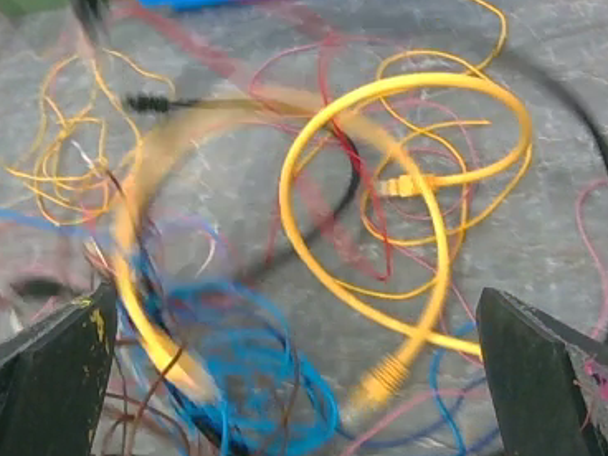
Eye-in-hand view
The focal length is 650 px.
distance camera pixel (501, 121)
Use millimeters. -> Roughly 413 mm.
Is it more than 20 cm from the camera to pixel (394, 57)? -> yes
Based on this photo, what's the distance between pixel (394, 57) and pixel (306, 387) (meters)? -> 0.250 m
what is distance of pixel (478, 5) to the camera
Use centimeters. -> Estimated at 47.3 cm.
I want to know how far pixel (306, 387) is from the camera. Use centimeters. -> Approximately 36.1 cm.
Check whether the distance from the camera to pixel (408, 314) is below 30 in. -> yes
